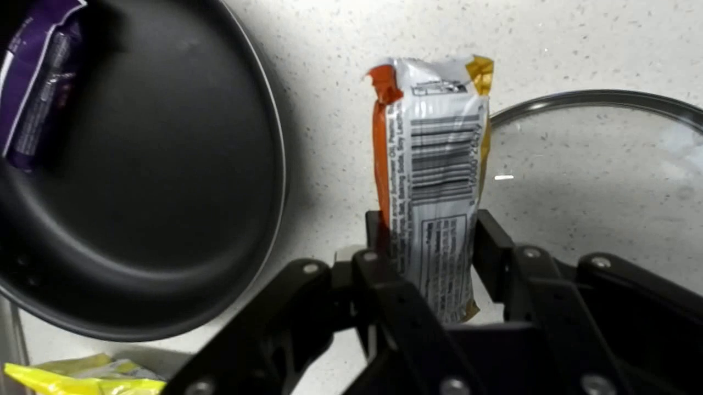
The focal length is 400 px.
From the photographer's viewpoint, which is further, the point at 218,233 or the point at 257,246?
the point at 218,233

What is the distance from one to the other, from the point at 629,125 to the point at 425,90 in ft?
0.682

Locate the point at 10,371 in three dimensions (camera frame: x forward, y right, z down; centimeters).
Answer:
(31.8, -27.1, 13.7)

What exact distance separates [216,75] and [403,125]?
203 millimetres

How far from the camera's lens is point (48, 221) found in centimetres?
33.2

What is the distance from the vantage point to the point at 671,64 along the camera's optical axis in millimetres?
253

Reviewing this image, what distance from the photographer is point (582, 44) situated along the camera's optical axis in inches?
10.16

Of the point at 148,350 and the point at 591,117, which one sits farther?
the point at 148,350

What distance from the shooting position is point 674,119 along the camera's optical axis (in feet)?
0.855

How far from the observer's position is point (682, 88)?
0.839 ft

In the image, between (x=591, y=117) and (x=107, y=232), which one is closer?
(x=591, y=117)

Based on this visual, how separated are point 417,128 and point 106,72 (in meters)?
0.279

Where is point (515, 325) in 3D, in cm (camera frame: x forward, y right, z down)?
(10.0, 4.0, 3.2)

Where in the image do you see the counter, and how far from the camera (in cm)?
(323, 49), 28.4 cm

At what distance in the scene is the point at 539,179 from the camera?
0.927 ft

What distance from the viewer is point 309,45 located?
0.934ft

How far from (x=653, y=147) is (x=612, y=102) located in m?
0.041

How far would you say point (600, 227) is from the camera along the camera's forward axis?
0.284 m
